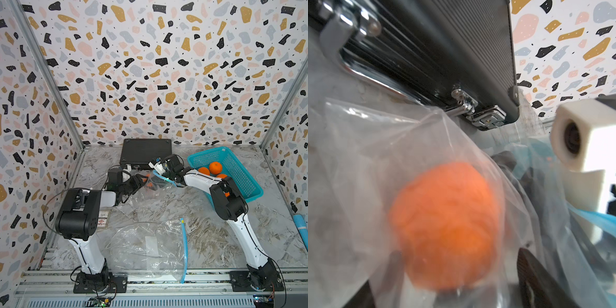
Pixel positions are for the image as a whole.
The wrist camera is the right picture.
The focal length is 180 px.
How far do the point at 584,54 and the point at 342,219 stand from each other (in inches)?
22.42

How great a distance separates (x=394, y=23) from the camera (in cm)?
9.4

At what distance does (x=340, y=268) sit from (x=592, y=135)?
150 millimetres

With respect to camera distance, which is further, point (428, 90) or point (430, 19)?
point (428, 90)

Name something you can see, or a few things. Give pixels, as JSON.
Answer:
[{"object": "zip-top bag", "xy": [376, 148]}, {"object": "orange", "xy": [444, 227]}]

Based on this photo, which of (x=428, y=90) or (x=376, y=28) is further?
(x=428, y=90)

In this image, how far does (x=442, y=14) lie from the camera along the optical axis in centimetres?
11.0

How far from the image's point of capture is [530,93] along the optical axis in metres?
0.582

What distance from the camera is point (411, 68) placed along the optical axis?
122 mm

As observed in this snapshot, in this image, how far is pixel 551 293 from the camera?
0.205ft

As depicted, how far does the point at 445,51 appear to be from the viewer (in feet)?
0.379

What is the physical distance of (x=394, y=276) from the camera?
0.079 m

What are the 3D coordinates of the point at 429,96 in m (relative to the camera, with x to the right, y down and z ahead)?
(-0.029, -0.046, 0.156)

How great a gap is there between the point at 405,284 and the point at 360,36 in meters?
0.120

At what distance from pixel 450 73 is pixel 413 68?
0.089 feet

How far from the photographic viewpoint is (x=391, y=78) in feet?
0.427

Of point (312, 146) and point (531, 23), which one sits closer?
point (312, 146)

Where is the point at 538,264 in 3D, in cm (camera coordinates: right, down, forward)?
(3.5, 4.8, 7.9)
